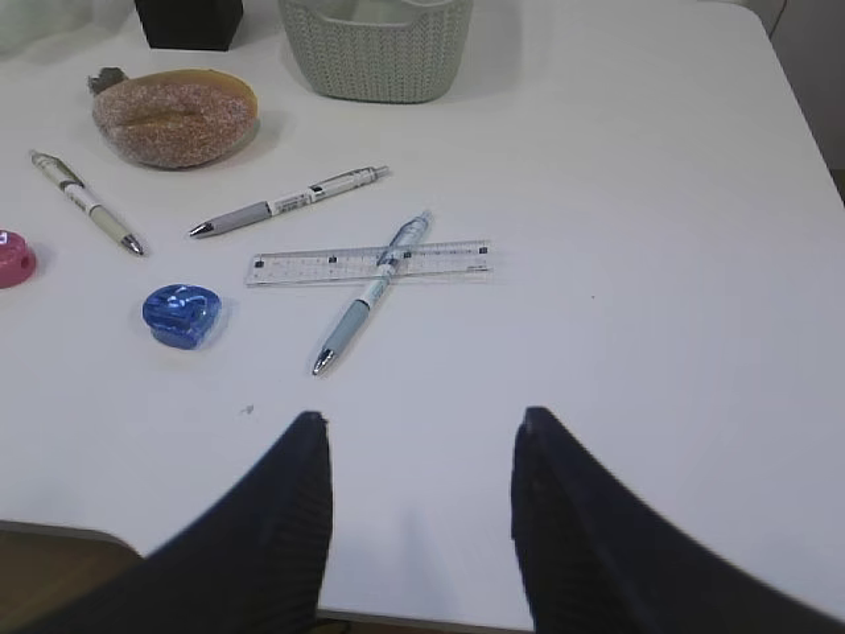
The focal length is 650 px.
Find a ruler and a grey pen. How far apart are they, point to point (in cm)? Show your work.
Ruler: pixel (446, 258), depth: about 43.0 cm
Grey pen: pixel (353, 178), depth: about 47.4 cm
Offset across the image: about 9.0 cm
Depth offset = 47.4 - 43.0 = 4.4 cm
Straight-line distance = sqrt(offset across the image^2 + depth offset^2) = sqrt(9.0^2 + 4.4^2) = 10.0 cm
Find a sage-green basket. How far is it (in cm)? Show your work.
Location: (388, 52)
Edge pixels: (293, 51), (462, 51)
Apparent size = 462 - 293 = 169 px
Actual size: about 13.4 cm
Distance from the camera = focal length * actual size / apparent size = 650 * 13.4 / 169 = 51.5 cm
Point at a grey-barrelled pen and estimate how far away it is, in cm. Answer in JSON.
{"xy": [50, 165], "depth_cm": 47.7}
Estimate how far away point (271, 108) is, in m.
0.54
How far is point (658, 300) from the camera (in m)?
0.42
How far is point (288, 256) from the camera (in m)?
0.43
